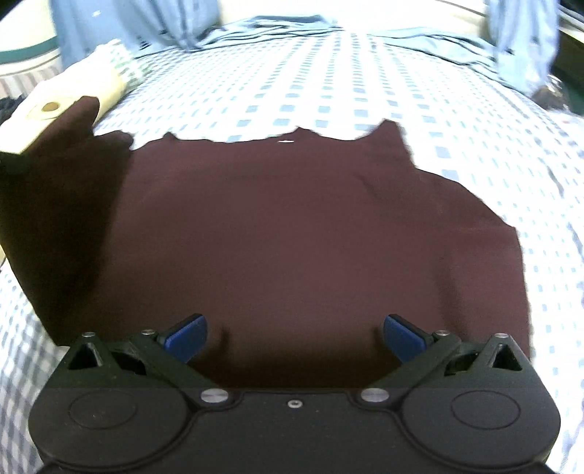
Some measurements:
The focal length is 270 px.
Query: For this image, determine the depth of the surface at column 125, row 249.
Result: 25.3 cm
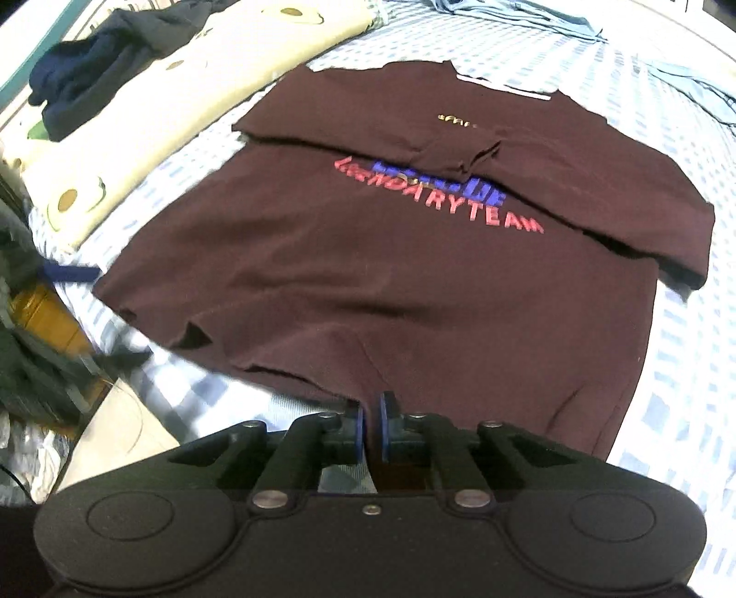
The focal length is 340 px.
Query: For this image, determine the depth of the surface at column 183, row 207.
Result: 32.0 cm
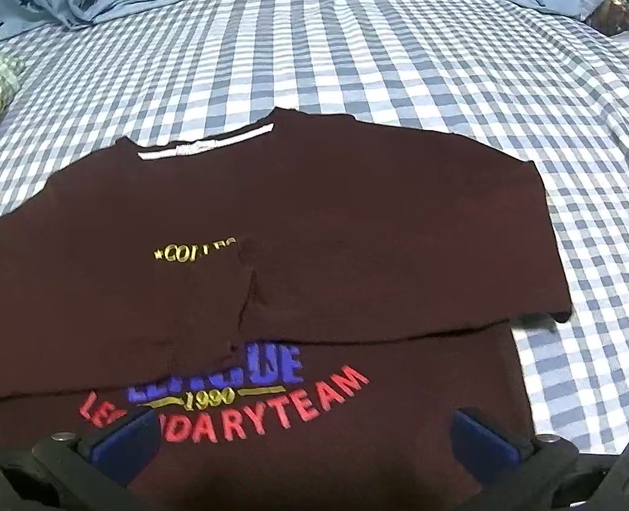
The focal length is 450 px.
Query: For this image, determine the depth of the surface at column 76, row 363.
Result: 34.5 cm
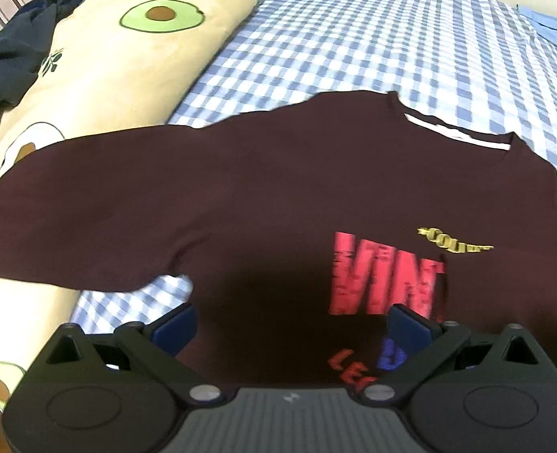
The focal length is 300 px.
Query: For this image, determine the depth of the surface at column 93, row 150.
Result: 29.9 cm
